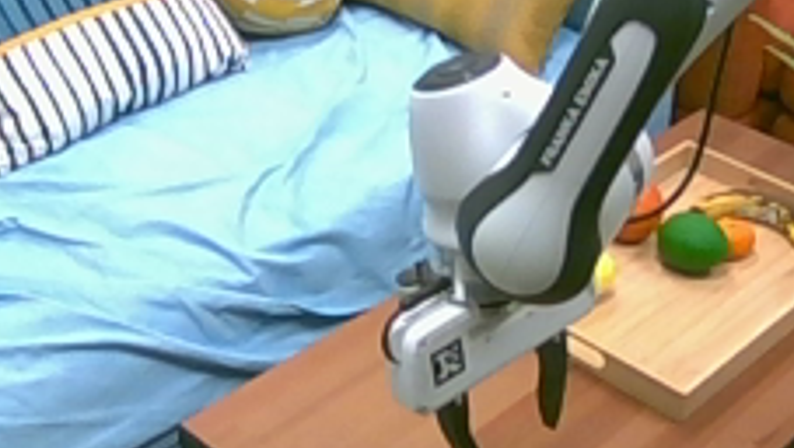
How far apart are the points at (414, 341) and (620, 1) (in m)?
0.33
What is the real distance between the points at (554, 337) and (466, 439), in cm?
11.3
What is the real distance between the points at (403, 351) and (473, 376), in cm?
7.2
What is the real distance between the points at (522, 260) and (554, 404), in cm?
30.2
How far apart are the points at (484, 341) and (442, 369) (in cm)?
4.4
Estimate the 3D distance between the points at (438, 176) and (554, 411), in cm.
27.3
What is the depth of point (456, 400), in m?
1.10
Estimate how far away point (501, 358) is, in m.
1.11
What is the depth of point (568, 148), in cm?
87.2
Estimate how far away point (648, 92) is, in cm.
84.1
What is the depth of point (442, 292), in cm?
106.0
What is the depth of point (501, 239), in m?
0.91
